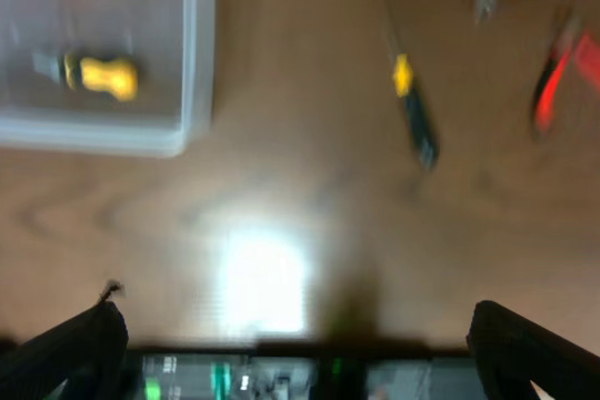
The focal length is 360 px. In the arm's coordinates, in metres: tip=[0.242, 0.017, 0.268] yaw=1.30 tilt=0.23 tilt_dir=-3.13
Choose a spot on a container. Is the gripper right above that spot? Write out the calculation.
Container: pixel (75, 136)
Going straight down, the gripper lands at: (314, 176)
Error right in the picture ≈ -0.255 m
Error up in the picture ≈ 0.041 m
Picture right, in the arm's axes = (cos(yaw), sin(yaw)) = (cos(1.30), sin(1.30)) = (0.267, 0.964)
Picture up, in the arm's axes = (-sin(yaw), cos(yaw)) = (-0.964, 0.267)
Move = error right × picture right + error up × picture up = -0.255 × (0.267, 0.964) + 0.041 × (-0.964, 0.267) = (-0.108, -0.235) m
Goal = tip + move = (0.242, 0.017) + (-0.108, -0.235) = (0.134, -0.218) m
Distance to move = √((-0.108)² + (-0.235)²) = 0.259 m
Lined up (within 0.02 m)? 0.259 ≥ 0.02, so no
